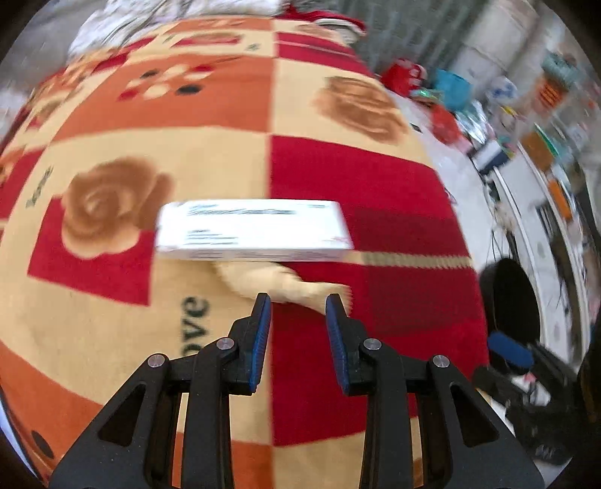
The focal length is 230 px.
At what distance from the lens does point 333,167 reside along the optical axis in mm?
213

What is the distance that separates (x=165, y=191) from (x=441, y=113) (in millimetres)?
1826

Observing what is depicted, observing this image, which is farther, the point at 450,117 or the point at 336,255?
the point at 450,117

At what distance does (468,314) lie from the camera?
0.18m

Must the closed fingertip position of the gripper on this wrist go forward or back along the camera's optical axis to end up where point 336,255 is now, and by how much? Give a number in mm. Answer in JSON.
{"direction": "forward", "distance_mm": 24}

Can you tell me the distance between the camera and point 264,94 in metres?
0.25

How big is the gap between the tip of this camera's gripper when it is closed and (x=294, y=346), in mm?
29

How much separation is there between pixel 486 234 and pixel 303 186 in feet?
4.57

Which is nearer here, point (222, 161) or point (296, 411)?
point (296, 411)

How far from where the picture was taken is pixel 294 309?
0.481ft

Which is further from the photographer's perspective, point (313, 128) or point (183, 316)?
point (313, 128)

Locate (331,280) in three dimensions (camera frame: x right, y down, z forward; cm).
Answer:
(2.4, 2.5, 16.2)

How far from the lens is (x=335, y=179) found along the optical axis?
20.6cm

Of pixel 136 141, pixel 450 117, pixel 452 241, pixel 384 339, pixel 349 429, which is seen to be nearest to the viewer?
pixel 349 429

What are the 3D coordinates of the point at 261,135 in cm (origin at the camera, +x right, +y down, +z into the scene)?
(-3.6, -11.1, 21.3)

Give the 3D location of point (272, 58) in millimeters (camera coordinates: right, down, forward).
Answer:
(-45, -343, 320)

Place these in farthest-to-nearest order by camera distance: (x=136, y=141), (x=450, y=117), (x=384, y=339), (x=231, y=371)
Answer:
(x=450, y=117) → (x=136, y=141) → (x=384, y=339) → (x=231, y=371)

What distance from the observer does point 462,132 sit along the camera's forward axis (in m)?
1.31

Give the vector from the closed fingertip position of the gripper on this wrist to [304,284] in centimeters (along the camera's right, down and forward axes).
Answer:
(0.4, -1.2, 0.4)

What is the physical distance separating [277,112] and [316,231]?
0.17m

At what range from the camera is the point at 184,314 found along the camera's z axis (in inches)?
5.14

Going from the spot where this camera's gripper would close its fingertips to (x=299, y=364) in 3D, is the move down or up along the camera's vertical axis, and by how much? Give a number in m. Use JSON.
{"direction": "down", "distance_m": 0.039}

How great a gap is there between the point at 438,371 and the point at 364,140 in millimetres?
252

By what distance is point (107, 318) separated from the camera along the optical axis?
0.11 m

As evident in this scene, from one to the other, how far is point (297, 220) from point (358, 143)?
0.507 feet

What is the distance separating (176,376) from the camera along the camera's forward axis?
6.3cm

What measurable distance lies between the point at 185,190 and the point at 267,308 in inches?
4.80
